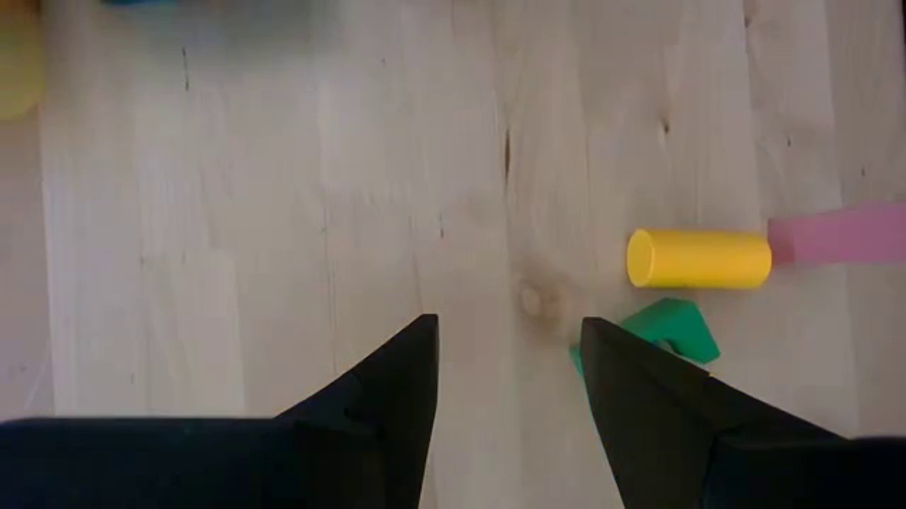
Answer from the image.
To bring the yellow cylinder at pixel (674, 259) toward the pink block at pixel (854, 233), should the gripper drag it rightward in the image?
yes

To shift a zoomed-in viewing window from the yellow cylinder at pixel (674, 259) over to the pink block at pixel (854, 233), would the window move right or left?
right

